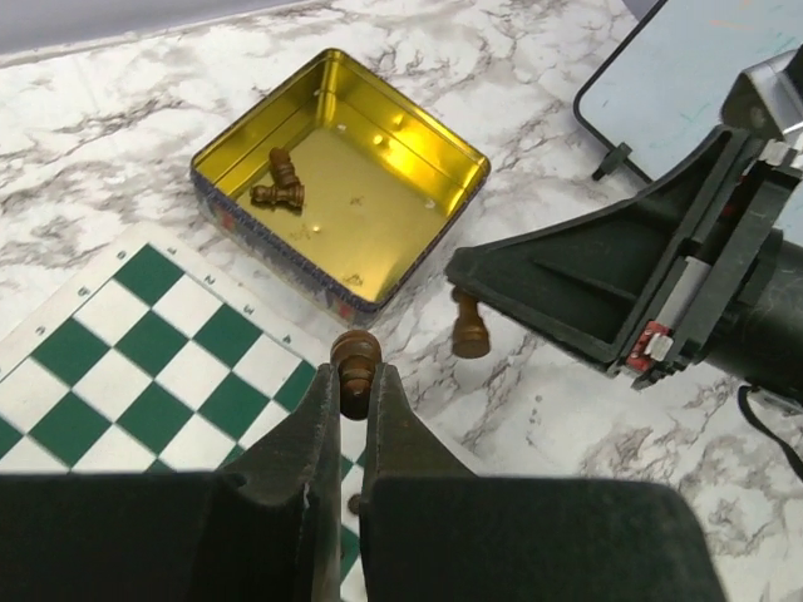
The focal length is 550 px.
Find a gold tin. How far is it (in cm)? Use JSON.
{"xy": [392, 174], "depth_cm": 47.4}
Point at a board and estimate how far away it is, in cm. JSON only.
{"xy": [151, 370], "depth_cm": 37.6}
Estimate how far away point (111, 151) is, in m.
0.430
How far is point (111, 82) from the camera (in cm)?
45.3
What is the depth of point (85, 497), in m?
0.034
